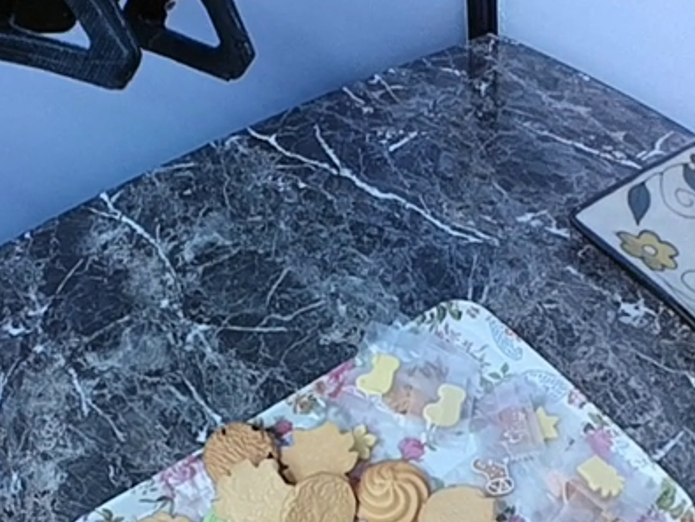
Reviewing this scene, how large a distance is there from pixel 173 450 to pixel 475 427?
180mm

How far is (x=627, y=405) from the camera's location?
1.098 feet

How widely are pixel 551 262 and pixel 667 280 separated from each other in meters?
0.09

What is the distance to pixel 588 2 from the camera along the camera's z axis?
23.98 inches

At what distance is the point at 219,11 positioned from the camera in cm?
22.0

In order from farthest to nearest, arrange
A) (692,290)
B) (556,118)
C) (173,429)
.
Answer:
(556,118) → (692,290) → (173,429)

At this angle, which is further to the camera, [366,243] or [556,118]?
[556,118]

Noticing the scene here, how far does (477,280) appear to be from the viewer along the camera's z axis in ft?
1.38

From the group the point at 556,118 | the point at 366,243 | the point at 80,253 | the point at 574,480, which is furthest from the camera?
the point at 556,118

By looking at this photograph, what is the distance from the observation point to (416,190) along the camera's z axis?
0.50 metres

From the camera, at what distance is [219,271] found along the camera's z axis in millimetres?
452

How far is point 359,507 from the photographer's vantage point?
0.29 metres

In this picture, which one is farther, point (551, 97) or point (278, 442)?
point (551, 97)

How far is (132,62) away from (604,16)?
599mm

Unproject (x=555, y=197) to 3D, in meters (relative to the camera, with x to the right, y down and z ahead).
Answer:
(0.172, -0.054, 0.479)

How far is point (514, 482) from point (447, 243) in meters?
0.20

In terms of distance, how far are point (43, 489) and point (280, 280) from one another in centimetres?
22.2

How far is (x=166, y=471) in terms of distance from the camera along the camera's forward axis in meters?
0.31

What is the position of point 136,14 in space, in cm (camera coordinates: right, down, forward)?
(-8.8, -10.9, 23.6)

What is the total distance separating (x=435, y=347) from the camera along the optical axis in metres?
0.36

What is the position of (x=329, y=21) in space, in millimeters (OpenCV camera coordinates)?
(-14, -270, 647)

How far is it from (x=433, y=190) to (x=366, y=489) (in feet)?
0.90

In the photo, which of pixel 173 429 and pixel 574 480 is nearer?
pixel 574 480
